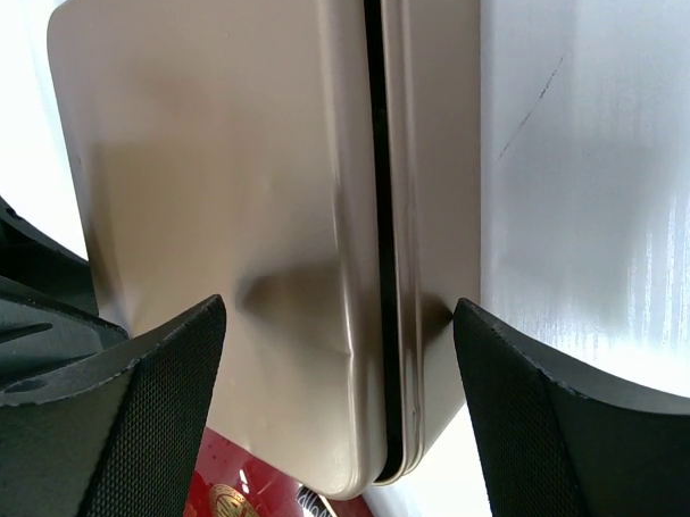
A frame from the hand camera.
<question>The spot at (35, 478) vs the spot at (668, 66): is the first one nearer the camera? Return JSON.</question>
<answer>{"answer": true}</answer>
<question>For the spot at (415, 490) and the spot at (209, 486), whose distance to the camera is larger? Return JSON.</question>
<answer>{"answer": "spot at (209, 486)"}</answer>
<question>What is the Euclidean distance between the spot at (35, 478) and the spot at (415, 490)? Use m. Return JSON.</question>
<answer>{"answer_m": 0.196}</answer>
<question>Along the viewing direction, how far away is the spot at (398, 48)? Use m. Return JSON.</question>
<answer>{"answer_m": 0.109}</answer>
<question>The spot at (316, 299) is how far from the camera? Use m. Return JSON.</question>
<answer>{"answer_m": 0.124}</answer>
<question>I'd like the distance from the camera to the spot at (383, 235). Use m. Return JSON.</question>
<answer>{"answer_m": 0.121}</answer>
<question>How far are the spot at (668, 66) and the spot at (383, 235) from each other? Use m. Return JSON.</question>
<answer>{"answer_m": 0.094}</answer>
